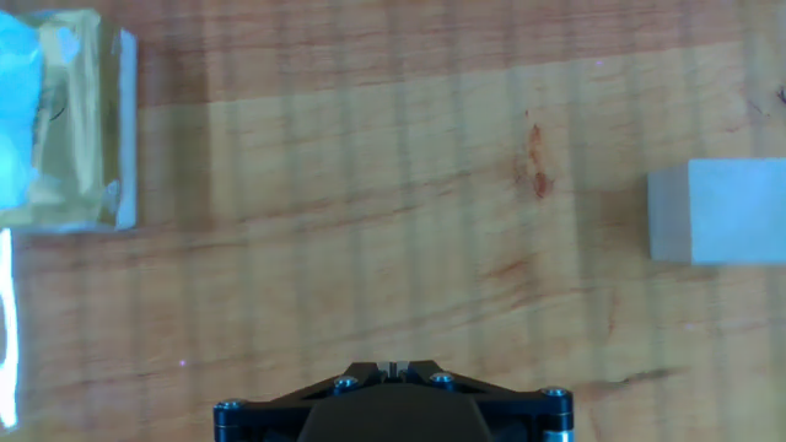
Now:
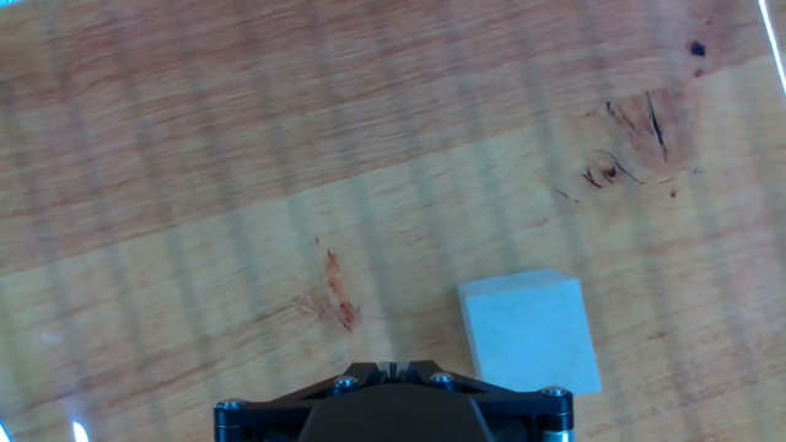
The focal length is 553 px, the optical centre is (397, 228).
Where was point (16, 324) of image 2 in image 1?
[244, 144]
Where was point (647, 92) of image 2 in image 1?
out of view
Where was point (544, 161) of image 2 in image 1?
[745, 75]
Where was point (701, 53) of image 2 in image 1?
out of view
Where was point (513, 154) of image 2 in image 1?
[719, 64]
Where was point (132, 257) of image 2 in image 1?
[359, 101]
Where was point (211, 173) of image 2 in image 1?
[443, 38]
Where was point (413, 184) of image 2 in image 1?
[623, 76]
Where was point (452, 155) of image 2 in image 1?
[663, 56]
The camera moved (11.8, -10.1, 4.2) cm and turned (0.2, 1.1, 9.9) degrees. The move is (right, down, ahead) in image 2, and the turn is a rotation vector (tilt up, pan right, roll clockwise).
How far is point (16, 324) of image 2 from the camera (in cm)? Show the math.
Match in image 1: (244, 144)
Lens distortion: small
Without the rotation = (244, 144) rotated by (-0.2, -1.1, -9.9) degrees = (221, 174)
Parallax in x = 221 - 16 = 205 px
Pixels from centre = 221 - 397 = -176 px
Depth = (focal length * move right - pixels from centre * move ahead) / parallax = (553 * 11.8 - (-176) * 4.2) / 205 = (6525.4 - (-739.2)) / 205 = 7264.6 / 205 = 35.4 cm
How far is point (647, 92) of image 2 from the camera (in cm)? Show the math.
Match in image 1: out of view, so can't triangulate
Depth by eye: about 33.8 cm
